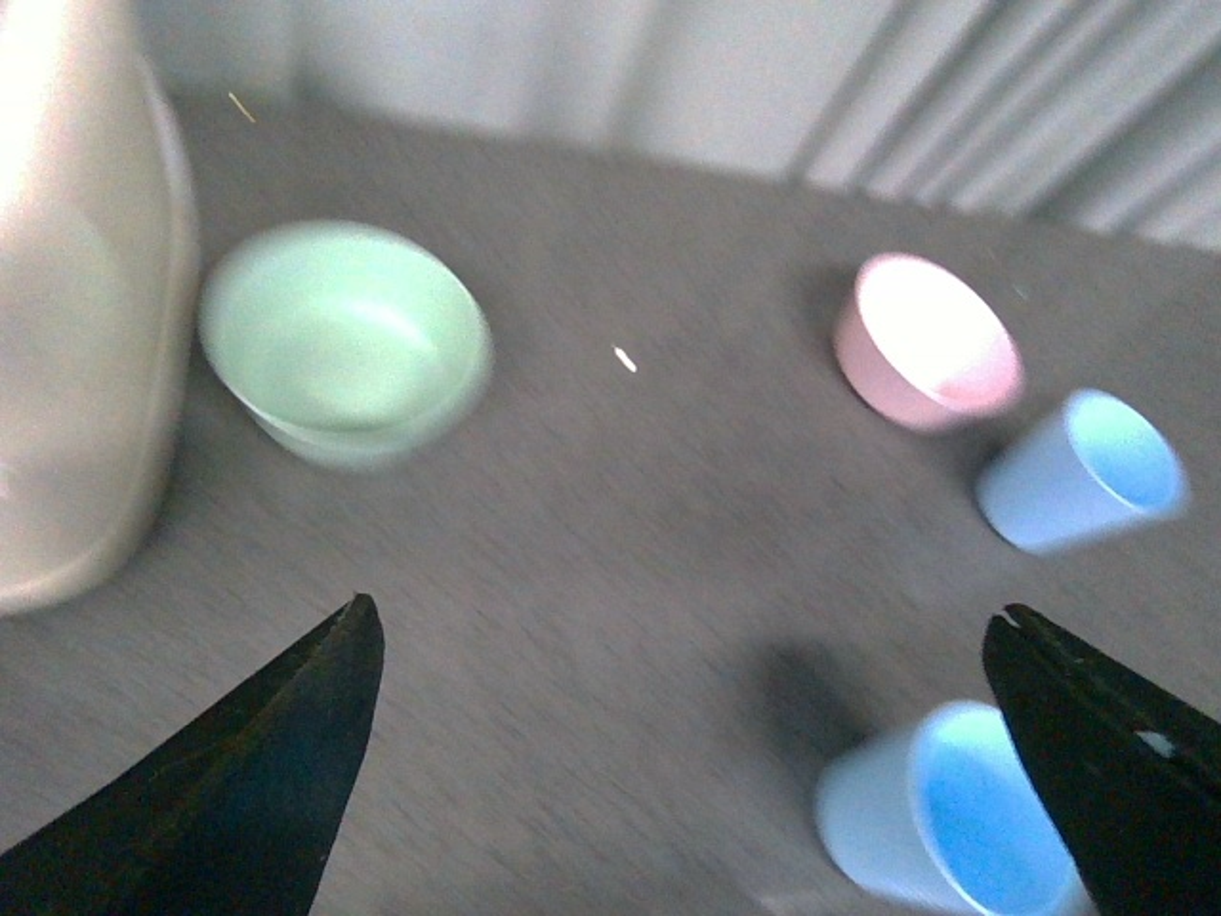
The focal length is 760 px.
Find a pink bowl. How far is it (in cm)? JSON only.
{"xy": [926, 352], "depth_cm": 53.2}
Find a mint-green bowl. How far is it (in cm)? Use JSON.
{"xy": [340, 333], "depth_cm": 38.5}
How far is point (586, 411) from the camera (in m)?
0.422
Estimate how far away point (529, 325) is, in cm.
44.0
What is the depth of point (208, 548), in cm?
31.9
